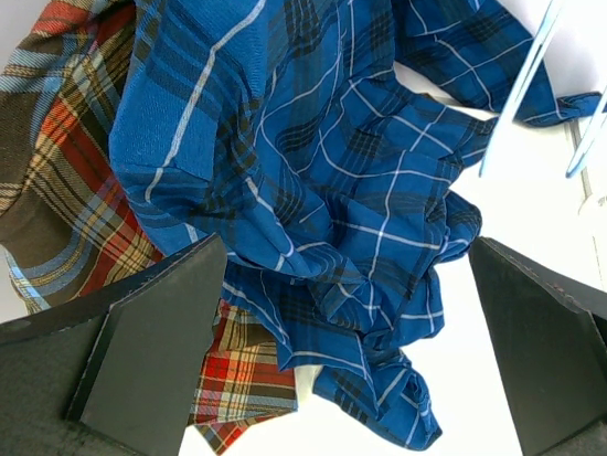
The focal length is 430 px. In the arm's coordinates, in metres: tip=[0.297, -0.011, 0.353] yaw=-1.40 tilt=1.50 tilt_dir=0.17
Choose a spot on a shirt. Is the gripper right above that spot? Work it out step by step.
Shirt: pixel (268, 133)
Spot straight below the gripper: (347, 416)
Offset right in the picture ~ -0.072 m
Offset up in the picture ~ 0.189 m
Picture right, in the arm's axes = (cos(yaw), sin(yaw)) = (cos(-1.40), sin(-1.40)) = (0.170, -0.985)
Picture up, in the arm's axes = (-sin(yaw), cos(yaw)) = (0.985, 0.170)
Move = offset right * picture right + offset up * picture up = -0.072 * (0.170, -0.985) + 0.189 * (0.985, 0.170) = (0.174, 0.103) m
Goal = tip + move = (0.297, -0.011) + (0.174, 0.103) = (0.471, 0.092) m
Length of the move = sqrt(0.174**2 + 0.103**2) = 0.202 m
Lined up (within 0.02 m)? 0.202 >= 0.02, so no
